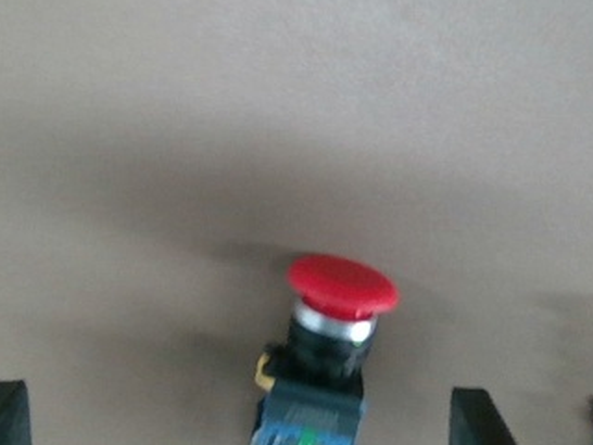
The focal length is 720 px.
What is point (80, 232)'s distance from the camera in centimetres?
26.9

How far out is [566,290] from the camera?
273 millimetres

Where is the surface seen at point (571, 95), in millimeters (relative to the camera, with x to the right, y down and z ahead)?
(101, -46, 258)

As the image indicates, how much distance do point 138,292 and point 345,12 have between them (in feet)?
0.424

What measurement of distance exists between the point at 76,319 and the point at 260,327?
0.227ft

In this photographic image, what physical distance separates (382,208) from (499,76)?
0.064 m

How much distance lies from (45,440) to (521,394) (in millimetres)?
183

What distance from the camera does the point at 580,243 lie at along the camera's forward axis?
10.59 inches

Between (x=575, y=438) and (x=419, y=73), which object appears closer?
(x=419, y=73)

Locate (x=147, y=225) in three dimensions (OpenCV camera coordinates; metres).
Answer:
(-0.055, 0.001, 0.268)

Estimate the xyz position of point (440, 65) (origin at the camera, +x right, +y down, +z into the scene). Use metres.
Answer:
(0.052, -0.057, 0.256)

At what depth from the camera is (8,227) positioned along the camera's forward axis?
0.880 feet

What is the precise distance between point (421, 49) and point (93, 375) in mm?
173

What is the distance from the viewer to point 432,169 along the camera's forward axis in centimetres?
26.4

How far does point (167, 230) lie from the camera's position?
26.9cm

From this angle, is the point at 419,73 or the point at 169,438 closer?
the point at 419,73

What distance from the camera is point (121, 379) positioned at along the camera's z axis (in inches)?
11.02

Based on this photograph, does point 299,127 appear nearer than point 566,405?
Yes

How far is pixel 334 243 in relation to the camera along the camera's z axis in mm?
270

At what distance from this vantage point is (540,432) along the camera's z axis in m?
0.284

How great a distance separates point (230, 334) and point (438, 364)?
3.12 inches
